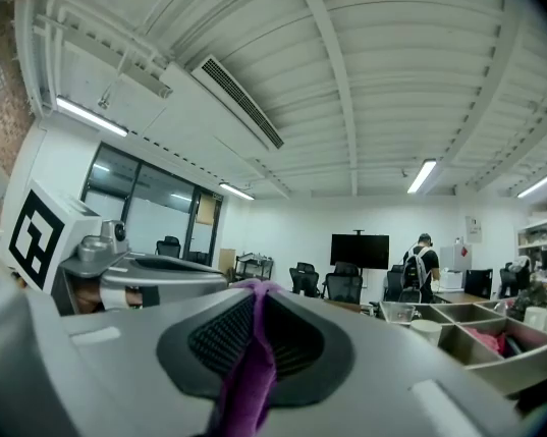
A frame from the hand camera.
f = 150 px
Operator: Estimate the camera's range to point (x=272, y=68). (Unit: feet) Just the number.
Robot: 4.4
Operator: How far off is point (x=255, y=337) from whoever took this picture? (Unit: feet) Just the number.
Robot: 0.3
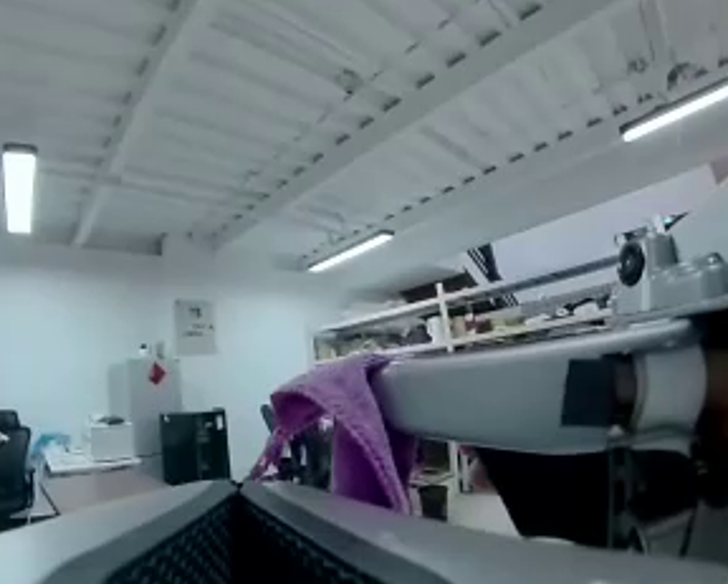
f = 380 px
Operator: Estimate the camera's range to point (x=11, y=69). (Unit: feet) Just the number.
Robot: 4.7
Operator: How far off is point (x=117, y=54) from whoever took this picture? (Unit: feet) Just the number.
Robot: 5.6
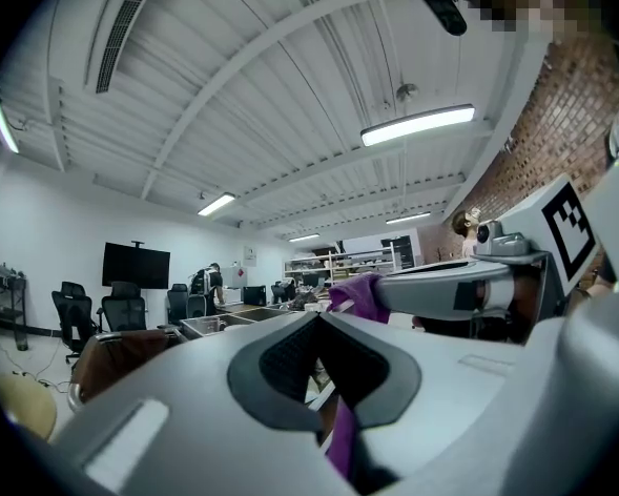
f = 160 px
Operator: Estimate the camera's range to point (x=367, y=349). (Unit: feet) Just the number.
Robot: 0.2
Operator: How far off is point (x=342, y=326) from whoever took this picture? (Unit: feet) Just the number.
Robot: 0.3
